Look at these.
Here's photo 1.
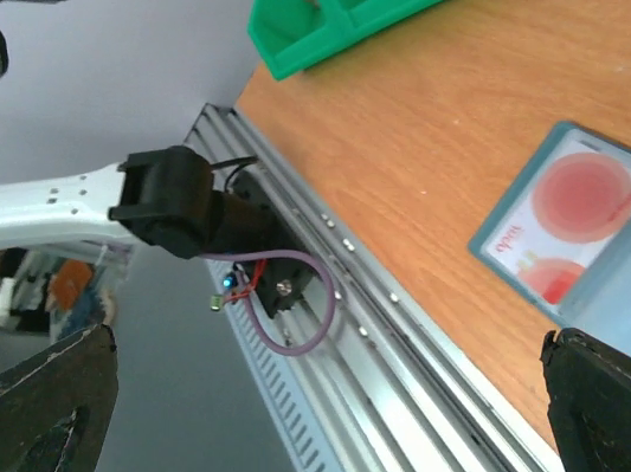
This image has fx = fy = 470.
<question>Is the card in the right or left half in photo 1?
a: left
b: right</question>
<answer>b</answer>
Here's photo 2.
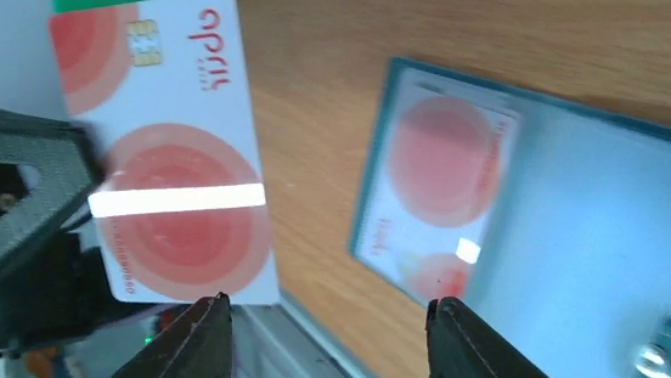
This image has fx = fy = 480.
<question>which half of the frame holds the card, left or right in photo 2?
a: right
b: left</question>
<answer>b</answer>
